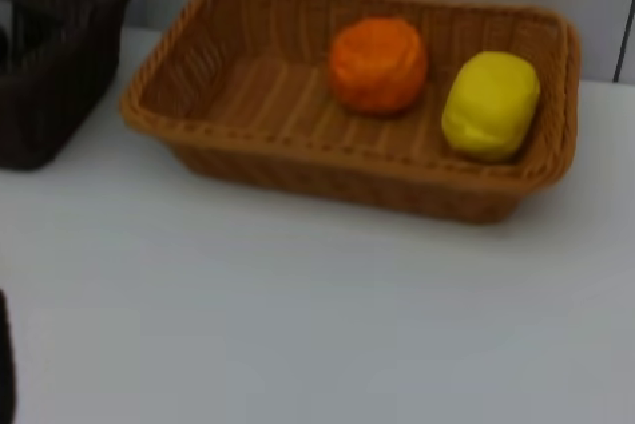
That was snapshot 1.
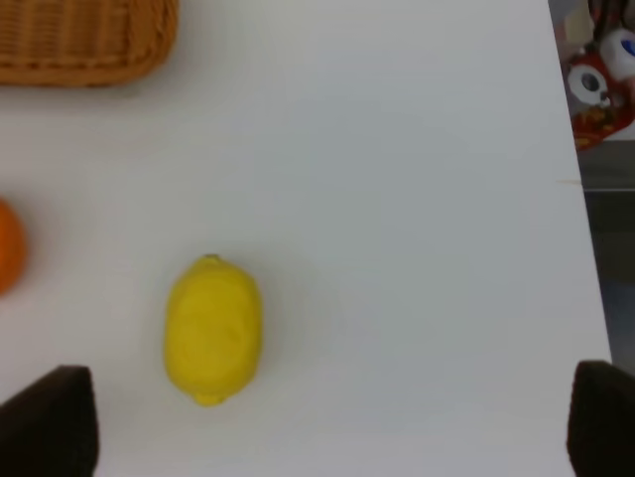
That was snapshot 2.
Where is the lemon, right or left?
left
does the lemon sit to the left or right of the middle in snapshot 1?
right
